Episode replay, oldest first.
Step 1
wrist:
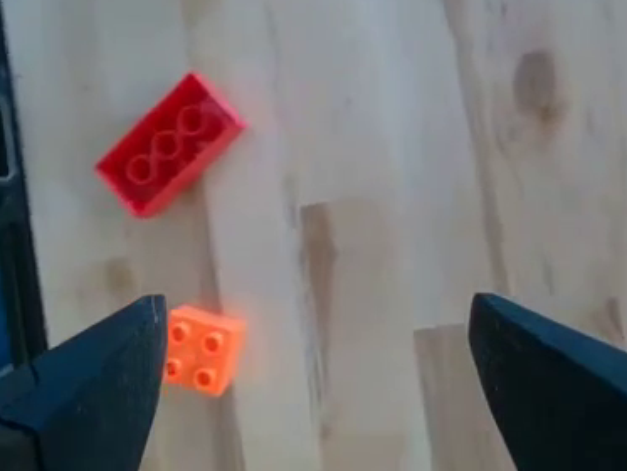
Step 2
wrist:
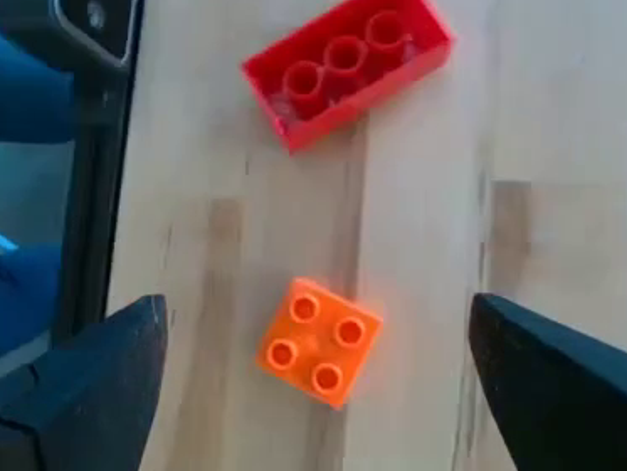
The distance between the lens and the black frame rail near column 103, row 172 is 20.9 centimetres.
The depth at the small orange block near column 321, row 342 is 17.5 centimetres.
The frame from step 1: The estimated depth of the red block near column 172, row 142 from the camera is 24.3 centimetres.
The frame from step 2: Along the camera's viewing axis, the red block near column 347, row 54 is 18.6 centimetres out.
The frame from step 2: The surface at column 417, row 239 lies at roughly 19.3 centimetres from the camera.
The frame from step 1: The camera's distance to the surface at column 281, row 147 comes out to 25.4 centimetres.
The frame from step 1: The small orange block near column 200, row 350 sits 24.3 centimetres from the camera.
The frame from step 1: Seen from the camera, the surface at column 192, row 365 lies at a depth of 24.3 centimetres.
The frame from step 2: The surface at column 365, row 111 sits 19.9 centimetres from the camera.
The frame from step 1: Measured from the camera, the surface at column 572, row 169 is 24.3 centimetres away.
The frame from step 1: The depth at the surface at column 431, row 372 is 25.2 centimetres.
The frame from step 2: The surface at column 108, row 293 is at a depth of 20.6 centimetres.
